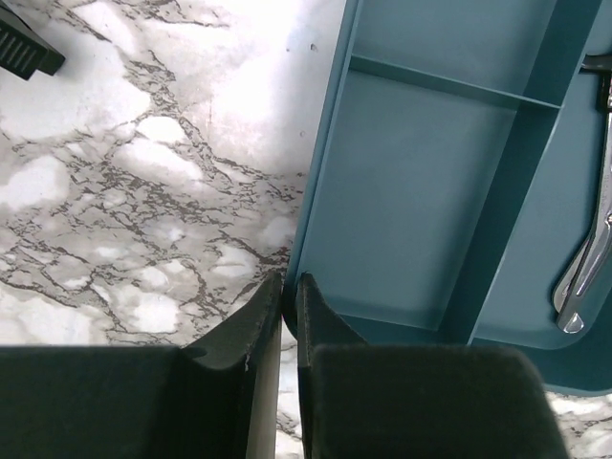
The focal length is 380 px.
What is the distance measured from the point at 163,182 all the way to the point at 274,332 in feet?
0.262

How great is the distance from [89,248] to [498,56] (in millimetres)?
183

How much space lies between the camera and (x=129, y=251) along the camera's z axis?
16.1cm

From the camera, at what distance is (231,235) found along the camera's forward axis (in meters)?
0.161

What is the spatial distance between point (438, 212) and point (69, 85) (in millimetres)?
154

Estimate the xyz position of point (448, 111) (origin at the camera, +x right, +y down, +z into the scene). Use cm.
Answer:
(5.5, -4.8, 14.7)

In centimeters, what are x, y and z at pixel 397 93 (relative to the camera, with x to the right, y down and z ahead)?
(3.4, -5.4, 14.4)

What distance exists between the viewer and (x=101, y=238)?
0.159 meters

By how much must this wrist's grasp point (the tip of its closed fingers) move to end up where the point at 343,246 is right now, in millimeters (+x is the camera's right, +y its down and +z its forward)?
(22, -14, 12)

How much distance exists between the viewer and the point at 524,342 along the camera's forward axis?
17.7cm

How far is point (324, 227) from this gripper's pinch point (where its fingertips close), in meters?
0.027

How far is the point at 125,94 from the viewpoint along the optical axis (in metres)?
0.142

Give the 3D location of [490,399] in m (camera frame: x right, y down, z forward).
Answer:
(0.015, 0.014, 0.031)

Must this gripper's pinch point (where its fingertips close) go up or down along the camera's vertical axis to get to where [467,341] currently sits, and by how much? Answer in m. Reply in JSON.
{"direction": "down", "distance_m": 0.026}

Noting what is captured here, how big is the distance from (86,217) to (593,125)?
211 millimetres

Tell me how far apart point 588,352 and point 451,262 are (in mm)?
79

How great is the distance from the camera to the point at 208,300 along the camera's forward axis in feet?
0.556

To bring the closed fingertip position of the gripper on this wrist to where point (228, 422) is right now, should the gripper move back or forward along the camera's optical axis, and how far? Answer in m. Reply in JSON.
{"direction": "back", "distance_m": 0.093}

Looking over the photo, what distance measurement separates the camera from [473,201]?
0.516 feet

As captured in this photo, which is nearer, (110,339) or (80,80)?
(80,80)

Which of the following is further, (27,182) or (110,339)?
(110,339)

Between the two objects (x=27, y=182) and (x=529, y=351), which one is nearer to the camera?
(x=27, y=182)

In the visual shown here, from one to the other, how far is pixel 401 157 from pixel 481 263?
5.5 centimetres

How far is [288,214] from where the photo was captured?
15.9cm

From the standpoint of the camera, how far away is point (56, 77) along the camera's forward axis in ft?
0.457
